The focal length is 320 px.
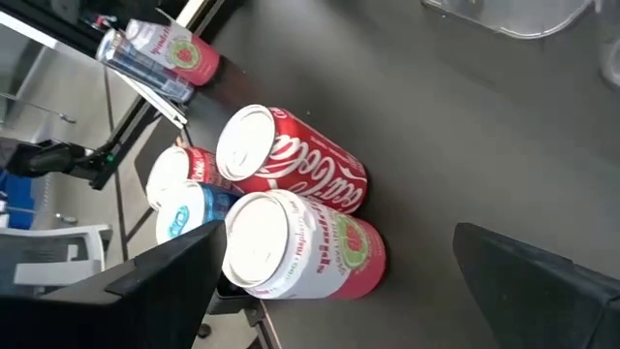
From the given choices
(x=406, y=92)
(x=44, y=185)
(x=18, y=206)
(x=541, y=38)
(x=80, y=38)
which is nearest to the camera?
(x=541, y=38)

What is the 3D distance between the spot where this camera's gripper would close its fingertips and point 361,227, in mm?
133

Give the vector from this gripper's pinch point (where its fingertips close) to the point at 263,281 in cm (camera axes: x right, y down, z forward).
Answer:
(-3.7, 3.8, 6.0)

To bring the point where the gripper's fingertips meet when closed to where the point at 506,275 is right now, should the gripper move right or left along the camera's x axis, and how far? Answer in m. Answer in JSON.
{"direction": "right", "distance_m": 0.041}

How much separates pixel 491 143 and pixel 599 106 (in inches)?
2.53

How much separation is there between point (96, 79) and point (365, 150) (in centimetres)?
433.7

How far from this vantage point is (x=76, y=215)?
121.35 inches

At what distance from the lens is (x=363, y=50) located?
0.336 metres

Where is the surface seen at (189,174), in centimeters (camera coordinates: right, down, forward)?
(-9.5, -0.2, 24.3)

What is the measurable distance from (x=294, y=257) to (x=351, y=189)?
4.07 inches

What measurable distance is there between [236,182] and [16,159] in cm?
59.2

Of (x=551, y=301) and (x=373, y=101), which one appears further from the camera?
(x=373, y=101)

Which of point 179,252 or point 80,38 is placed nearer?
point 179,252

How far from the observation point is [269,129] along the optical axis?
20.1 centimetres

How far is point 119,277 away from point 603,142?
261mm

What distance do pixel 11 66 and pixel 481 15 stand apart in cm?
580.1

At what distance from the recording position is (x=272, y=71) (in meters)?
0.423

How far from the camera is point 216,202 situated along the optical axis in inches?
8.26

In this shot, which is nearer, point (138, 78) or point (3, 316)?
point (3, 316)

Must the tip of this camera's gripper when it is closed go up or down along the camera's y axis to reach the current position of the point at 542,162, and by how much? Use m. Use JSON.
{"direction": "up", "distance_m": 0.028}

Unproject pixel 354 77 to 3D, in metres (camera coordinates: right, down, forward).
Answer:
(0.045, -0.106, 0.333)

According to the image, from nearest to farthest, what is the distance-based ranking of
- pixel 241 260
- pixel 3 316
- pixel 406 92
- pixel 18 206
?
pixel 3 316, pixel 241 260, pixel 406 92, pixel 18 206

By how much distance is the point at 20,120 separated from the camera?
188.96 inches

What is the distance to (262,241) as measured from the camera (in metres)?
0.176

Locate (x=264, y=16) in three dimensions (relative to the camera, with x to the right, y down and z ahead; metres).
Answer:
(-0.071, -0.243, 0.475)

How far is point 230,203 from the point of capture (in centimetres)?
21.9

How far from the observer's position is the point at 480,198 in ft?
0.745
